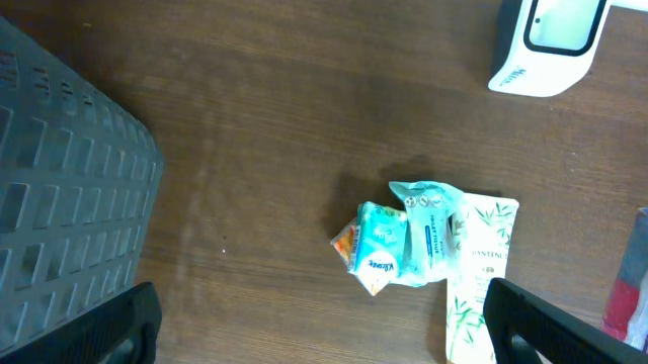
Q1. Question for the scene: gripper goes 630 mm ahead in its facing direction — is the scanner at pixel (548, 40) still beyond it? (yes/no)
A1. no

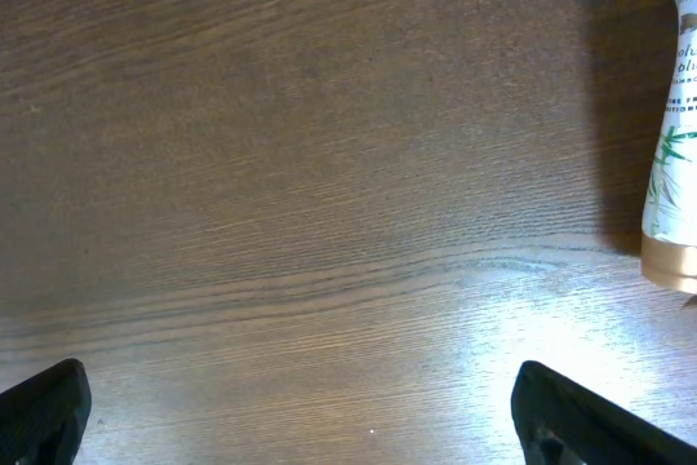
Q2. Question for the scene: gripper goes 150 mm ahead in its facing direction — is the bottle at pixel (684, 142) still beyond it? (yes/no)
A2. no

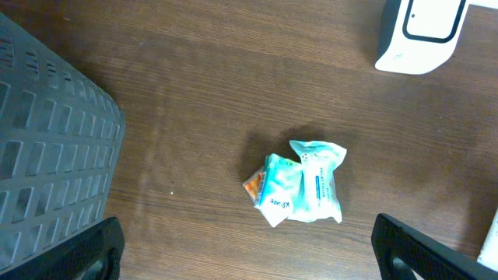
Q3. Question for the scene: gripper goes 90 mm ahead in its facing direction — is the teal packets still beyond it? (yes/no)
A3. yes

